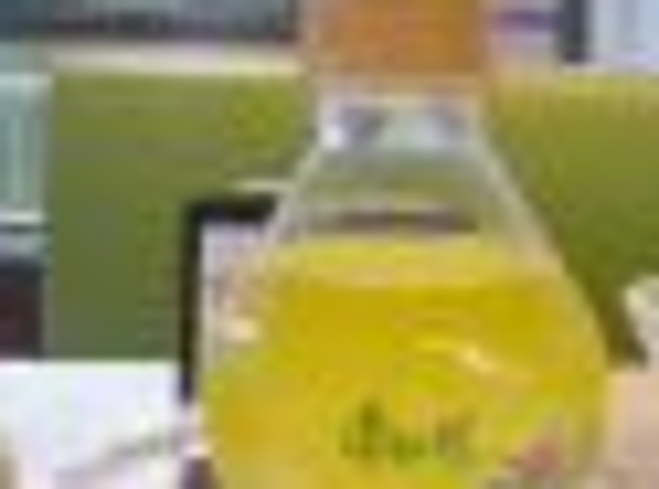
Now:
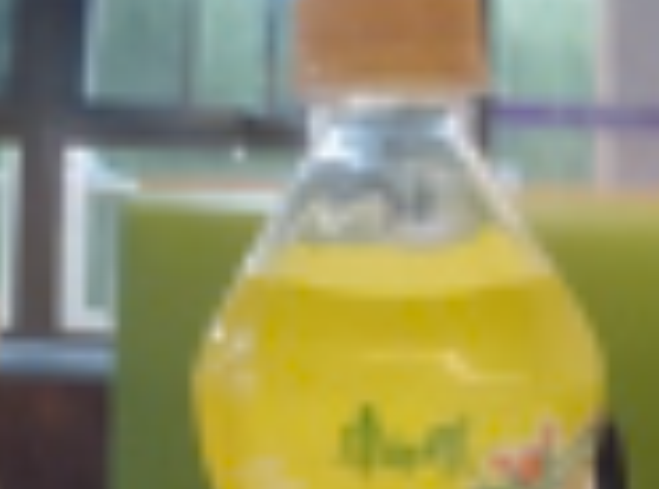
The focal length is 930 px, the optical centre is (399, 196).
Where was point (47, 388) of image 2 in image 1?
out of view
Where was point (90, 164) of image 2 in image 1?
out of view
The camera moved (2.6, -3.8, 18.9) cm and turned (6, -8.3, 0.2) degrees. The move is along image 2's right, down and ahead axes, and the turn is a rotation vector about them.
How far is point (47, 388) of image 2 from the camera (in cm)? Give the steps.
Same point in image 1: out of view, so can't triangulate
Depth: about 248.3 cm
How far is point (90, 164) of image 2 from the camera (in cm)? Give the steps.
Same point in image 1: out of view, so can't triangulate
Depth: about 286.7 cm
